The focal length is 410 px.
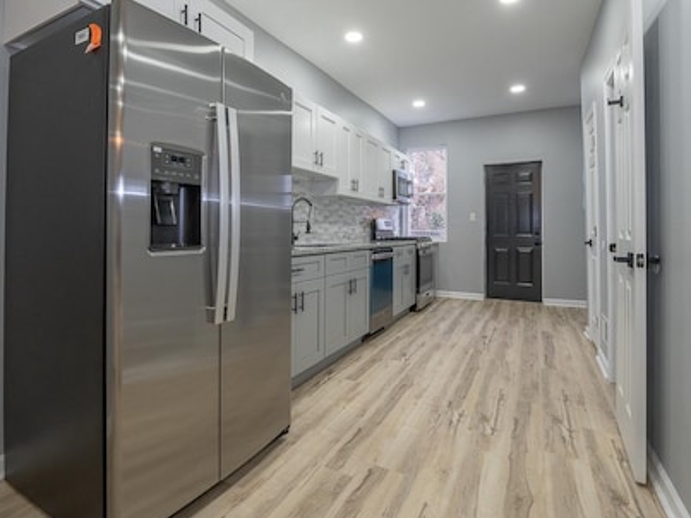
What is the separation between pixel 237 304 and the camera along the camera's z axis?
5.88 feet

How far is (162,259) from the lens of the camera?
146 cm

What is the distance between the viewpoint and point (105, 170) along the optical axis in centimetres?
132

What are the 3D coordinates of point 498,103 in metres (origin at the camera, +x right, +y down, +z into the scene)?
(2.12, -2.20, 5.66)

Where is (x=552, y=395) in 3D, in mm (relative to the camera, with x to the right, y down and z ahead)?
(1370, 891, 2855)

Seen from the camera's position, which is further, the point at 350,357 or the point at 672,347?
the point at 350,357

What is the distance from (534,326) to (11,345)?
470 cm

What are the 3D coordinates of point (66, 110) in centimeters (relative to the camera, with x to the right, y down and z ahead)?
(-106, -56, 145)

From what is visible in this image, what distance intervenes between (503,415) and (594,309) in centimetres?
194

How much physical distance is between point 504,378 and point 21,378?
9.71 ft

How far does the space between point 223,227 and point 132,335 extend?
1.72ft

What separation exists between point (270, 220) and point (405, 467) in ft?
4.39

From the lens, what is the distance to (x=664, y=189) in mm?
1707

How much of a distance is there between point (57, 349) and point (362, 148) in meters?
3.78

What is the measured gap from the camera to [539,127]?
5984 millimetres

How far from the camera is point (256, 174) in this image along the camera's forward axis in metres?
1.87

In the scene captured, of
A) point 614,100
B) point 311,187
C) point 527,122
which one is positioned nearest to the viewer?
point 614,100

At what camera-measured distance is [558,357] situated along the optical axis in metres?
3.67

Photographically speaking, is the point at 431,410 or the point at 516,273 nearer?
the point at 431,410

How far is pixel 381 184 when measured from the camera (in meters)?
5.26

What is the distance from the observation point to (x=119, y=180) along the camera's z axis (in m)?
1.31

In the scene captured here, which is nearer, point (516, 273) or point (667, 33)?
point (667, 33)

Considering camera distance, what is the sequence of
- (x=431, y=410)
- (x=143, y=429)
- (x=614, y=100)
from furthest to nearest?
(x=431, y=410)
(x=614, y=100)
(x=143, y=429)
